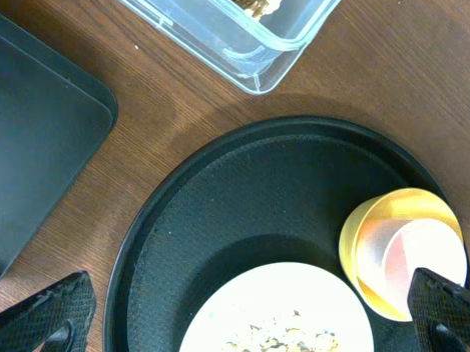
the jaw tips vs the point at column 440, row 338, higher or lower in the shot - higher
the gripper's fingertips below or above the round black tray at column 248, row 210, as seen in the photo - below
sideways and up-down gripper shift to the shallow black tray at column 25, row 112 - left: 18.4 cm / up: 0.1 cm
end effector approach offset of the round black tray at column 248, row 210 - 18.8 cm
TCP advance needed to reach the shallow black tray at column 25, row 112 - 18.4 cm
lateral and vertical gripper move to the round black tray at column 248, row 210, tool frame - left: 0.6 cm / down: 9.4 cm
